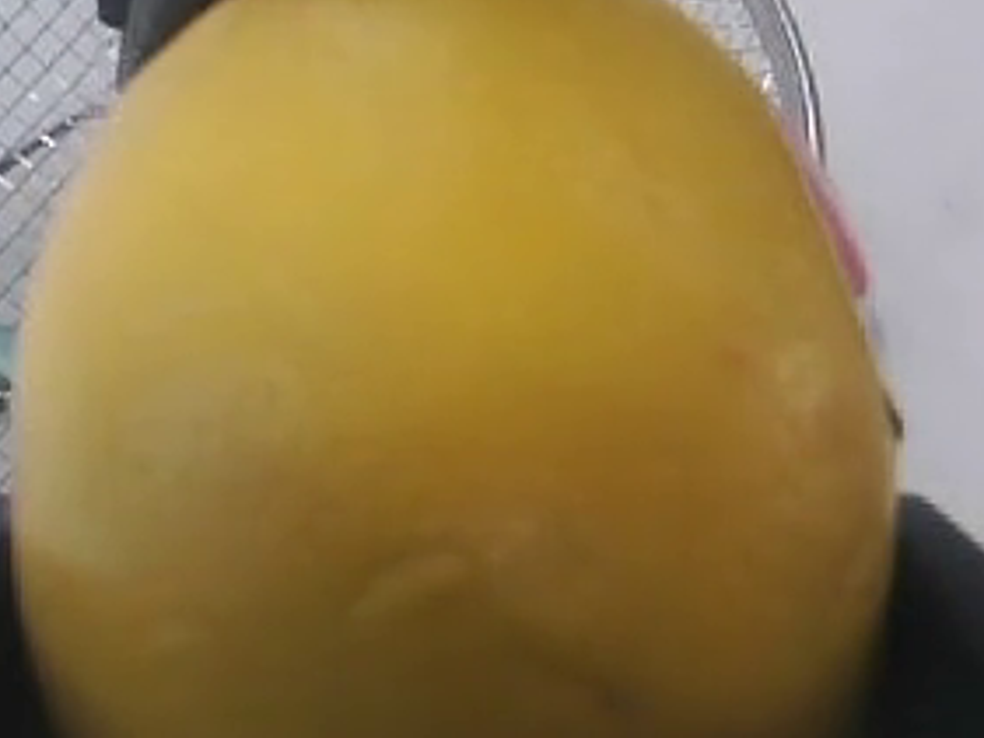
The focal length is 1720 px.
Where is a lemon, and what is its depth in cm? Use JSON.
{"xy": [456, 477], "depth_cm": 8.9}
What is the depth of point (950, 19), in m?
0.41
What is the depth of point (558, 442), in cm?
9.0
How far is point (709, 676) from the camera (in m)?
0.09
